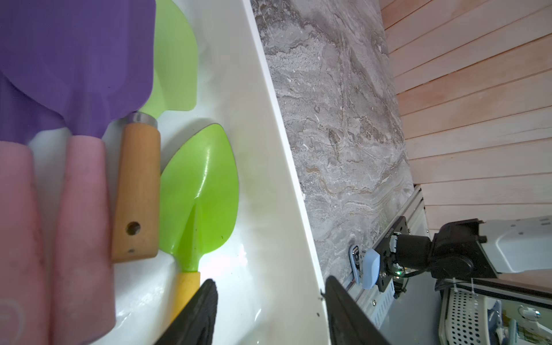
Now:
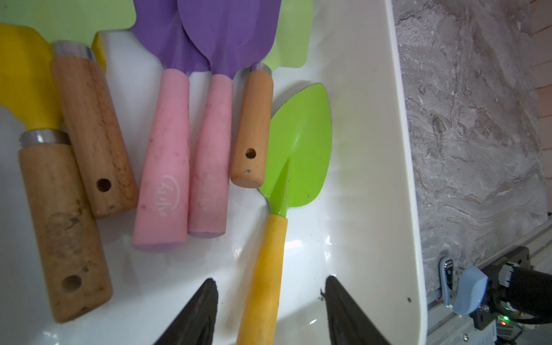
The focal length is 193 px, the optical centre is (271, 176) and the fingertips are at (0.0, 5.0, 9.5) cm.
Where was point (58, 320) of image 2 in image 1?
out of view
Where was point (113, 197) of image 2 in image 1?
out of view
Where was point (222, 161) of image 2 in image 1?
[95, 245]
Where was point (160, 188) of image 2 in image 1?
out of view
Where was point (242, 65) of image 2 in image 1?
[114, 117]
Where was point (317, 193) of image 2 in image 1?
[230, 232]
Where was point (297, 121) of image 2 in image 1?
[198, 166]
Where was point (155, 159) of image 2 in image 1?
out of view
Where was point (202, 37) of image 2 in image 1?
[46, 91]
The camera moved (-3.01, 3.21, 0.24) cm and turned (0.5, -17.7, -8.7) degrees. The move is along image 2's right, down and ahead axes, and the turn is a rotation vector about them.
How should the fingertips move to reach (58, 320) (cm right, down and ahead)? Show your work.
In image 1: out of view, so can't triangulate
Estimated depth ≈ 8.6 cm
Right of the camera ≈ -9.5 cm
Down from the camera ≈ 6.0 cm
Offset = (right, down, depth) - fingertips = (-9.5, 6.0, 8.6) - (0.0, 5.0, 9.5) = (-9.5, 1.0, -0.9) cm
Between the fingers? no
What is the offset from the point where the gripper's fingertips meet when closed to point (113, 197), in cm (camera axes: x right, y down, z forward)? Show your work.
In image 1: out of view, so can't triangulate
Estimated depth ≈ 10.0 cm
Right of the camera = (x - centre x) · depth / focal length = (113 - 271) · 10.0 / 193 = -8.2 cm
Down from the camera = (y - centre y) · depth / focal length = (197 - 176) · 10.0 / 193 = 1.1 cm
Offset = (right, down, depth) - fingertips = (-8.2, 1.1, 10.0) - (0.0, 5.0, 9.5) = (-8.2, -3.9, 0.5) cm
Between the fingers? no
